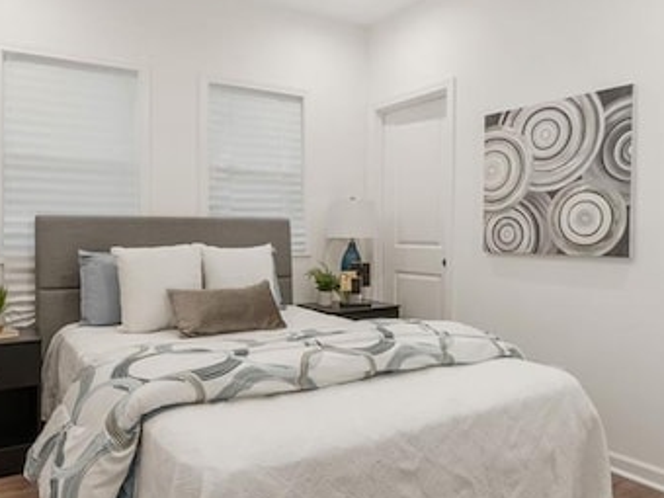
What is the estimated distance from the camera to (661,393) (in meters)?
2.86

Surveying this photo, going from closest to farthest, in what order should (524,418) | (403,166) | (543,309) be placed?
1. (524,418)
2. (543,309)
3. (403,166)

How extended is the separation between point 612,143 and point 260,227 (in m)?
2.16

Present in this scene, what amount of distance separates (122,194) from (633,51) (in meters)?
2.97

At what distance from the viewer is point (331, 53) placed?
4.41 meters

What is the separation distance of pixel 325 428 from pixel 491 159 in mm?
2448

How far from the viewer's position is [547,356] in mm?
3338

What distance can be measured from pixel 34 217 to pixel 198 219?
988 millimetres

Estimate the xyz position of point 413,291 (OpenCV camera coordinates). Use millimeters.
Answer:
(582, 314, 4285)

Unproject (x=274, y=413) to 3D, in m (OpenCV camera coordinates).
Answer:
(-0.18, 0.48, 1.67)

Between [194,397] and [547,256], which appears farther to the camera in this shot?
[547,256]

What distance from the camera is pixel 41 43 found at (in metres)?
3.22

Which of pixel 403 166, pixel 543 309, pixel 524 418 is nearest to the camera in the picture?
pixel 524 418

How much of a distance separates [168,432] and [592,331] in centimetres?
241

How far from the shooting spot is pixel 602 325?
10.1 feet

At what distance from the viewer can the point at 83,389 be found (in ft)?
6.46

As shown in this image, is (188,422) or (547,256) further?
(547,256)

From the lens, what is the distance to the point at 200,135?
3.79 meters

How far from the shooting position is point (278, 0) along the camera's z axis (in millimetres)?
4057

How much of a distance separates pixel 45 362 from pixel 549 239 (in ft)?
9.34

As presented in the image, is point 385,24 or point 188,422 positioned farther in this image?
point 385,24

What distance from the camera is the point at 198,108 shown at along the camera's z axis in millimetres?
3786

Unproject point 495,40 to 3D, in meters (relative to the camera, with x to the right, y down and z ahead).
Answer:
(0.99, -1.30, 3.59)
